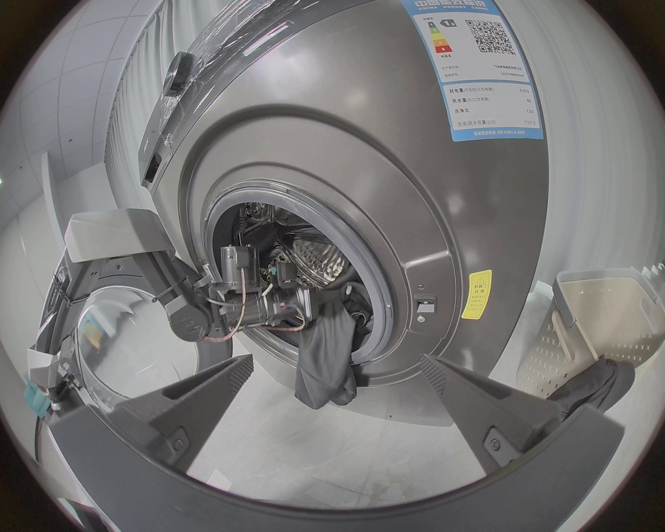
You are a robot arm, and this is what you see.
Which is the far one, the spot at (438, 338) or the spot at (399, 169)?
The spot at (438, 338).
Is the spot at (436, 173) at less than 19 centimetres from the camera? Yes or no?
Yes.
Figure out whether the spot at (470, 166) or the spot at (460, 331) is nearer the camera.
The spot at (470, 166).
